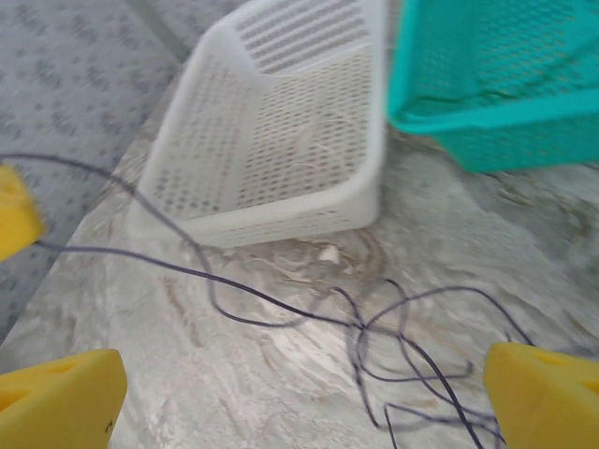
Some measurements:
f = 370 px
Would pulling the teal basket at (496,77) to the left bring it closer to the centre of the photo? yes
Is the teal basket at (496,77) neither left of the centre nor in the exact middle of the photo? yes
